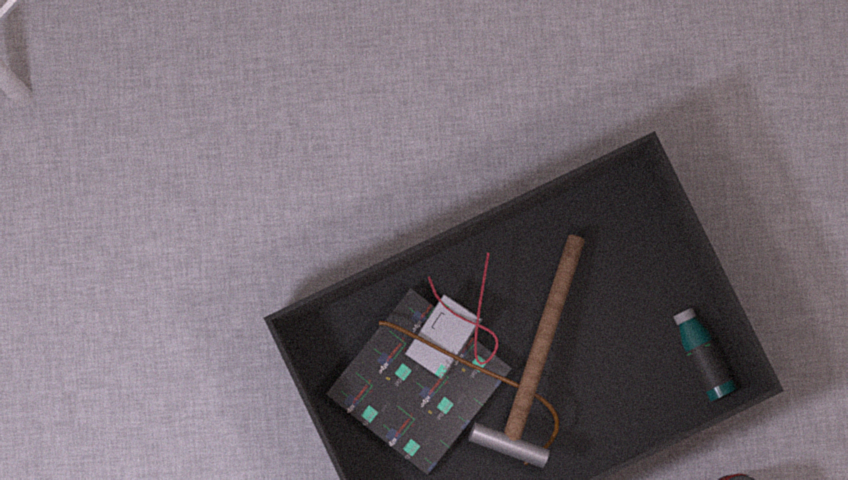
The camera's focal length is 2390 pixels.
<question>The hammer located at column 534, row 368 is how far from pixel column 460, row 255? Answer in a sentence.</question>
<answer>distance from pixel column 460, row 255 to the hammer located at column 534, row 368 is roughly 0.7 feet</answer>
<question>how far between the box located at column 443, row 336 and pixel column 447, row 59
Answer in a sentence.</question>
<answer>The distance from the box located at column 443, row 336 to pixel column 447, row 59 is 1.4 feet.</answer>
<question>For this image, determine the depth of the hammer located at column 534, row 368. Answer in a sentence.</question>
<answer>The camera sees the hammer located at column 534, row 368 at a depth of 11.0 feet.</answer>
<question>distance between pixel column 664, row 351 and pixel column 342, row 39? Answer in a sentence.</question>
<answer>The estimated distance from pixel column 342, row 39 to pixel column 664, row 351 is 2.1 feet.</answer>
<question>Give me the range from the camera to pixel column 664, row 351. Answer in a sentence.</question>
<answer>The distance from the camera to pixel column 664, row 351 comes out to 11.3 feet.</answer>
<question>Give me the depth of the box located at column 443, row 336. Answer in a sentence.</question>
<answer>Measured from the camera, the box located at column 443, row 336 is 11.0 feet away.</answer>
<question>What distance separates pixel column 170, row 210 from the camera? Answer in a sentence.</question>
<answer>The scene depth at pixel column 170, row 210 is 11.4 feet.</answer>
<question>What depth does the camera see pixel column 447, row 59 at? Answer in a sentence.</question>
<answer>From the viewpoint of this photo, pixel column 447, row 59 is 11.5 feet away.</answer>
